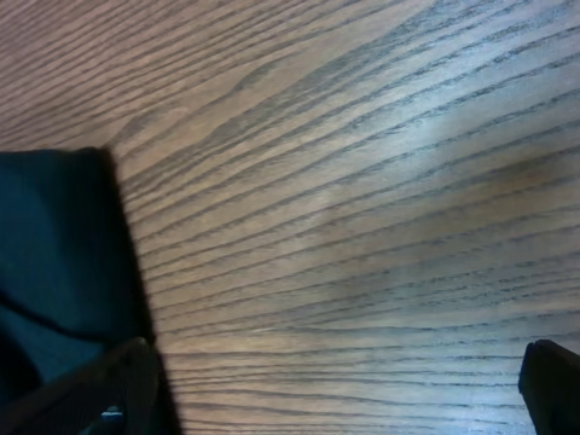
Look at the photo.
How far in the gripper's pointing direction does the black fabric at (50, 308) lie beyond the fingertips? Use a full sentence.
The forward offset of the black fabric at (50, 308) from the gripper's fingertips along the gripper's axis is 3.4 in.
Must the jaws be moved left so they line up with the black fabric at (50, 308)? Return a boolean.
True
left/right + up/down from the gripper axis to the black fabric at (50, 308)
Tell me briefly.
You'd move 5.8 in left and 2.1 in down.
